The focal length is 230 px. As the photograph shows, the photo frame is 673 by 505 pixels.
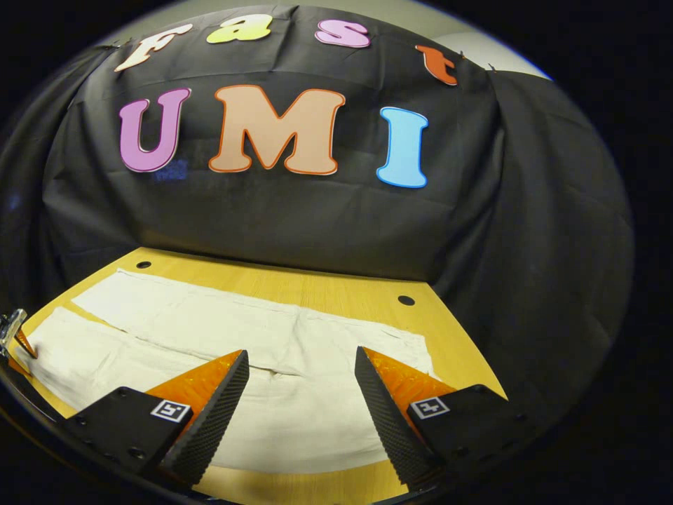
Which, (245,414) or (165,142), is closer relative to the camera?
(245,414)

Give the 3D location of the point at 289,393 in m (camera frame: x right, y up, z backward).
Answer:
(-0.056, -0.221, -0.247)

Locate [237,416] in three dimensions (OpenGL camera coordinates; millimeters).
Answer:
(-112, -233, -187)

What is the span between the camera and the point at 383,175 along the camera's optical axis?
1.851ft

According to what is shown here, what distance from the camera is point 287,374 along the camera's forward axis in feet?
0.929

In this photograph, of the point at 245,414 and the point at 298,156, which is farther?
the point at 298,156

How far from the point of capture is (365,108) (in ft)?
1.565

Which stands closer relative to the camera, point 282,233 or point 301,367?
point 301,367

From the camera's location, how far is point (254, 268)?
601 millimetres

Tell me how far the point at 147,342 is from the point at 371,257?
2.023ft

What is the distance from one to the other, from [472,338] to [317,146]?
0.917m

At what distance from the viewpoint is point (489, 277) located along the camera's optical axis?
2.309ft

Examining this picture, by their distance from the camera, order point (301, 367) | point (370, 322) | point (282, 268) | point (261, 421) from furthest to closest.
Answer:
point (282, 268) → point (370, 322) → point (301, 367) → point (261, 421)

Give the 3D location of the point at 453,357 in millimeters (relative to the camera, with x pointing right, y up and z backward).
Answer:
(260, -245, -383)

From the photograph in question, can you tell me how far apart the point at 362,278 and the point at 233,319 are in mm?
423

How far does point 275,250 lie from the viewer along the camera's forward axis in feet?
1.981

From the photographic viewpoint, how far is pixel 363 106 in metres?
0.474

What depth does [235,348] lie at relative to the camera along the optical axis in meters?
0.302

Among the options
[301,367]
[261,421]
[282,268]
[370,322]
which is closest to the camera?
[261,421]

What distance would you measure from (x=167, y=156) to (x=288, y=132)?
31.8 cm

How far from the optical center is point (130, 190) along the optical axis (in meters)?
0.410

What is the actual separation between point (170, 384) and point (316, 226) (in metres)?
0.548

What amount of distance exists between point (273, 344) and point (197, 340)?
129mm
